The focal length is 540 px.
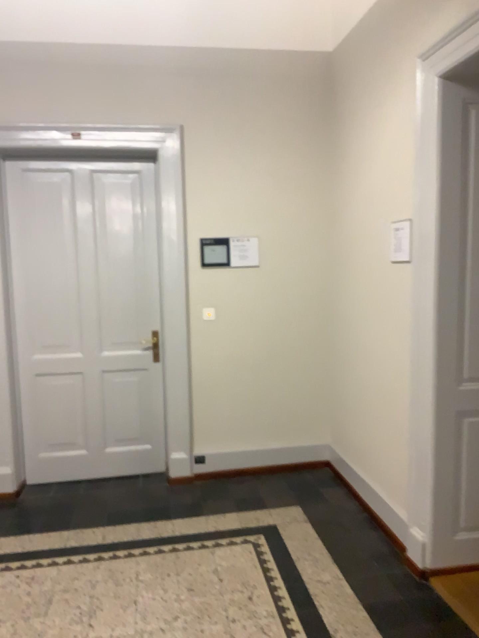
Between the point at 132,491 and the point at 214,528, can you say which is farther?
the point at 132,491

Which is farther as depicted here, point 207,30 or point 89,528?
point 207,30

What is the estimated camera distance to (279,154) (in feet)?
12.4

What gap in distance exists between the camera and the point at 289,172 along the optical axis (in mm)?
3812

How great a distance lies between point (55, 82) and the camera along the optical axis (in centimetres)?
352

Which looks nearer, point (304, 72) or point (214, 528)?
point (214, 528)

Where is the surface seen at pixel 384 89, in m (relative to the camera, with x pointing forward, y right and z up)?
(2.97, 0.81, 1.23)

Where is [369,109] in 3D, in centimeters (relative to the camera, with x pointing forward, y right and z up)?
(321, 78, 121)

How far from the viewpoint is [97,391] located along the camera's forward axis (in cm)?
390

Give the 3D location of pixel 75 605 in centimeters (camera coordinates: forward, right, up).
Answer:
(243, -74, -133)

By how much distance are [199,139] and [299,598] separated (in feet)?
9.33

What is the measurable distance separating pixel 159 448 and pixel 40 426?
0.87 meters

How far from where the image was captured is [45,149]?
3604 millimetres

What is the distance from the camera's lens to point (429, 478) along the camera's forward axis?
8.46 feet

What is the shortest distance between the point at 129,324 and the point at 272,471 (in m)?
1.50

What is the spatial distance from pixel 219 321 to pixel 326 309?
0.80 metres

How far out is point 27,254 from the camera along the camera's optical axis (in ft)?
12.2

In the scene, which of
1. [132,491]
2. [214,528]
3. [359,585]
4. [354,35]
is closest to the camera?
[359,585]

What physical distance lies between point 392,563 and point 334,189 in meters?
2.44

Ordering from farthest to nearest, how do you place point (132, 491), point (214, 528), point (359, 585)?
point (132, 491)
point (214, 528)
point (359, 585)

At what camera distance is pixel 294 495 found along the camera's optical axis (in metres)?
3.57

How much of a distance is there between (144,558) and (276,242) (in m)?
2.21

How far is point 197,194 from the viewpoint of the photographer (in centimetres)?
372
